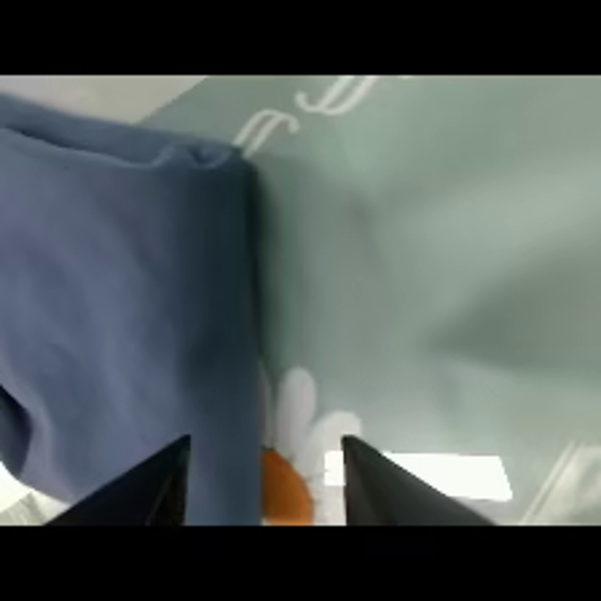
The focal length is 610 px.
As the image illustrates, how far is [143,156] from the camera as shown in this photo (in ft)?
0.665

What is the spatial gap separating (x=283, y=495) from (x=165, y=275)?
10.2cm

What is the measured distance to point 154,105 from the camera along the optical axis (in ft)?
0.641

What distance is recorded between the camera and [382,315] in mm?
173

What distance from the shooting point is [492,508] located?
0.177 metres

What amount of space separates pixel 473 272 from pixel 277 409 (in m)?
0.095

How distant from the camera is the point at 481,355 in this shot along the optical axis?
15.8cm

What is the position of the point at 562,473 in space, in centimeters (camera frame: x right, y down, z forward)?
(7.7, 3.6, 15.8)

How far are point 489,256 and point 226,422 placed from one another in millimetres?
106

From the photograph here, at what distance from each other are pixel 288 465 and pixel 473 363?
0.308 ft

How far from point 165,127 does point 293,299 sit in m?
0.069

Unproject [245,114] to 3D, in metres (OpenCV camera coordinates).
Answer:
(-0.004, -0.062, 0.174)

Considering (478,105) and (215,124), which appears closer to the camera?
(478,105)

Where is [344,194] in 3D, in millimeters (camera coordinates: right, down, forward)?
(22, -37, 164)

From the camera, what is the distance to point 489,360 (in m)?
0.157

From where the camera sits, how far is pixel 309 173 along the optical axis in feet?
0.552

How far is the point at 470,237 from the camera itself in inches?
5.75

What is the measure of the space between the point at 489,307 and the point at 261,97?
82mm

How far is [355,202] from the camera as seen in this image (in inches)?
6.41
